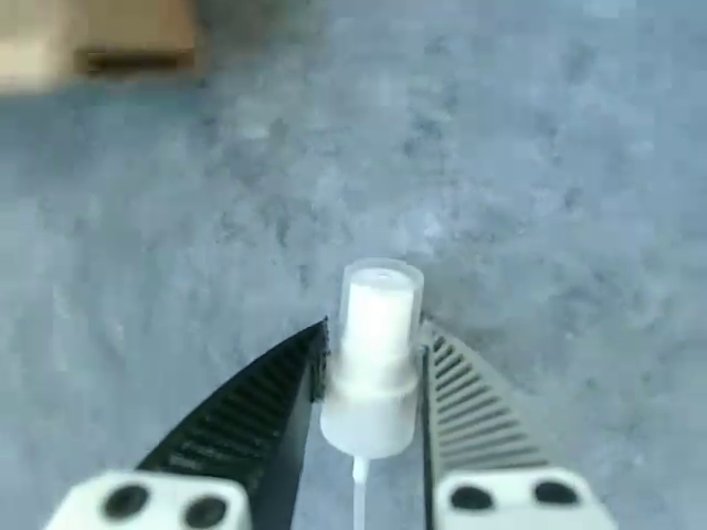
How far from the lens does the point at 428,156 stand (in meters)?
0.11

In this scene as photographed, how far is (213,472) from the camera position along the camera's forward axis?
0.08 m

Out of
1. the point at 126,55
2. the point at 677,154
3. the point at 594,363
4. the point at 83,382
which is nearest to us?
the point at 126,55

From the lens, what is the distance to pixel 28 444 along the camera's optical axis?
6.28 inches

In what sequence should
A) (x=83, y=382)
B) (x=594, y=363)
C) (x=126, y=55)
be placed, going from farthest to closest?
1. (x=83, y=382)
2. (x=594, y=363)
3. (x=126, y=55)

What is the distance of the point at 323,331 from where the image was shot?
4.89 inches

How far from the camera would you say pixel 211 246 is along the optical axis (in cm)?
12.2

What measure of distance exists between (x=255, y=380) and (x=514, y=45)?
3.33 inches

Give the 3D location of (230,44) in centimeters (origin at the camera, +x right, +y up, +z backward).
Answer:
(-2.5, 4.5, -10.3)

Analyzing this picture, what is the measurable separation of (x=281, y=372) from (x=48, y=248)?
2.83 inches

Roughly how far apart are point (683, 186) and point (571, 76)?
0.03 meters

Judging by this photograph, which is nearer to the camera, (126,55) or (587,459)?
(126,55)

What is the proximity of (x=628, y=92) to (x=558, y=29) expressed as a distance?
0.02 meters

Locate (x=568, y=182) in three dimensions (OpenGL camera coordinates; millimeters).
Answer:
(45, 17, -104)

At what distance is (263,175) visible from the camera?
0.11 meters

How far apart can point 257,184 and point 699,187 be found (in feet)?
0.30

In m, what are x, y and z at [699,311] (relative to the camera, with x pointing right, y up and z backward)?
(0.076, -0.010, -0.110)

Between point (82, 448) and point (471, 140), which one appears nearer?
point (471, 140)

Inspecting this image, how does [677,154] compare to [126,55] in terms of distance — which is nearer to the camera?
[126,55]

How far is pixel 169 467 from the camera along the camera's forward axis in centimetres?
8.2

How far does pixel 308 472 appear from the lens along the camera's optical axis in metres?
0.15

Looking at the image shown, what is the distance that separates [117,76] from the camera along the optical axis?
3.00 inches

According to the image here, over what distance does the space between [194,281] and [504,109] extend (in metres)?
0.08
